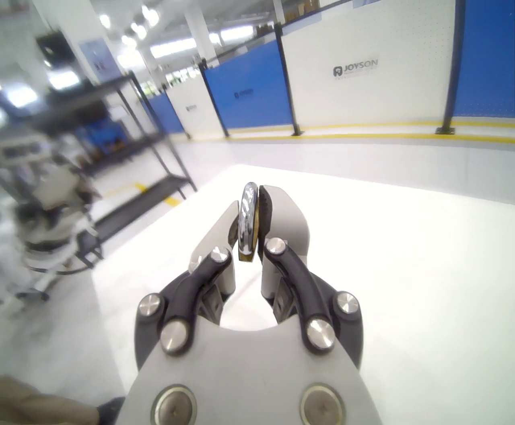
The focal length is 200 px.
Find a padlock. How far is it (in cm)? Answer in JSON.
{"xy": [246, 225], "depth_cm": 10.7}
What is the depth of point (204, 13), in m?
3.789
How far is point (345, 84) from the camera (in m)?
1.854
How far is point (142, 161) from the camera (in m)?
3.404
